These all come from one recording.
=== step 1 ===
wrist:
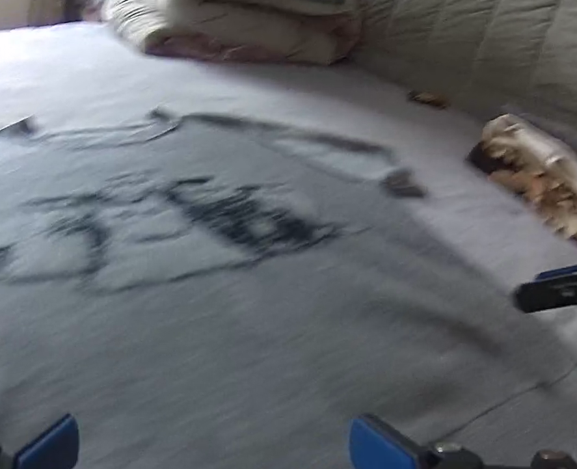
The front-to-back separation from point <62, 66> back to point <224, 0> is 15.6 cm.
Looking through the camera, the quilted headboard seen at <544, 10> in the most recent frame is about 85.4 cm away.
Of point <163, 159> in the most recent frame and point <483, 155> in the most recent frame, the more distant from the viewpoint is point <483, 155> in the most recent frame.
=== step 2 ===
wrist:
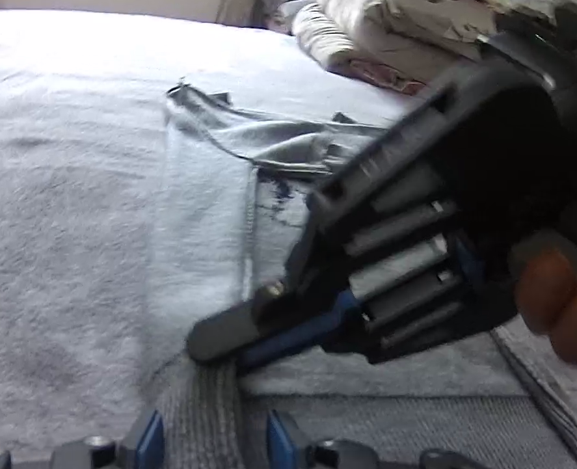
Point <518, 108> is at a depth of 12.8 cm.
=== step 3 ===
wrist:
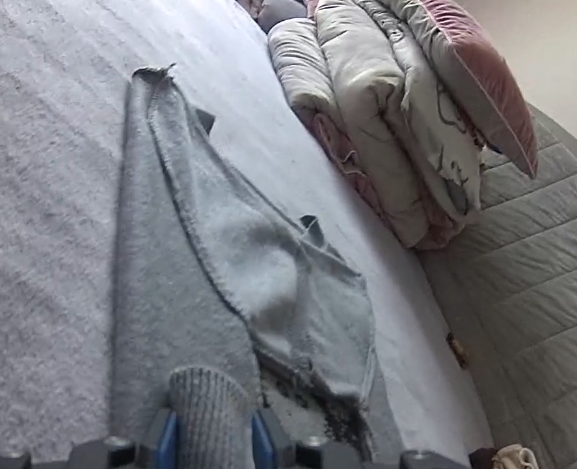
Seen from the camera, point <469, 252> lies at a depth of 122.0 cm.
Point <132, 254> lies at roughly 20.7 cm from the camera.
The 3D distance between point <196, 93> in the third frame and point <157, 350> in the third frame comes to 35.2 cm.
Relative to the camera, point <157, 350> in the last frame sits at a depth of 18.4 cm.
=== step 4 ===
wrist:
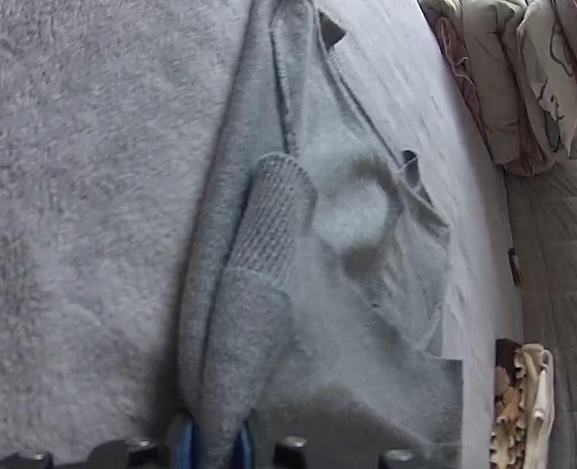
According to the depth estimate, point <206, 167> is 21.5 cm from the camera.
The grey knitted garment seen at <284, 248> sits 19.6 cm from the camera.
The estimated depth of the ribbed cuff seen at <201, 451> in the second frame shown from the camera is 14.3 cm.
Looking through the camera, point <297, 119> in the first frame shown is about 70.0 cm away.
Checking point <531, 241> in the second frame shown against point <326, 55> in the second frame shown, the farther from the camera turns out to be point <326, 55> in the second frame shown.
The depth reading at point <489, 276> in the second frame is 16.1 cm.
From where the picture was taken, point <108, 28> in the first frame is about 135.4 cm away.
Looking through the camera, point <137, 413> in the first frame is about 19.9 cm away.
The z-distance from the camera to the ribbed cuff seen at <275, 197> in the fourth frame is 20.8 cm.
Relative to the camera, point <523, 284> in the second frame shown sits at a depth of 14.4 cm.
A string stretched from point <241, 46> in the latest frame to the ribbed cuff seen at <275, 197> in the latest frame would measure 11.7 cm.
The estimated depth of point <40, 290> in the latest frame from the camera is 13.2 cm.
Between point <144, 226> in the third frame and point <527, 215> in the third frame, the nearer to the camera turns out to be point <144, 226> in the third frame.
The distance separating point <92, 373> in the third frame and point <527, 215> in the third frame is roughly 129.2 cm.
